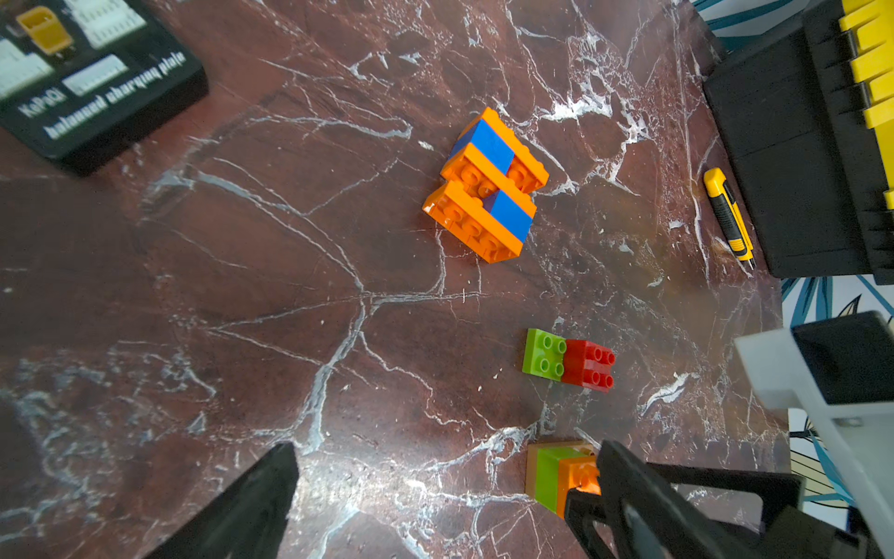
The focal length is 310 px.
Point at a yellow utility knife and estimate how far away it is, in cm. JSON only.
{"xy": [721, 196], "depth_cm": 41.5}
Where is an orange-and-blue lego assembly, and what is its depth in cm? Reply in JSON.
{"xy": [485, 208], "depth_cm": 20.2}
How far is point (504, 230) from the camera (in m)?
0.199
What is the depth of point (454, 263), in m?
0.215
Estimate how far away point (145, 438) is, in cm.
13.1
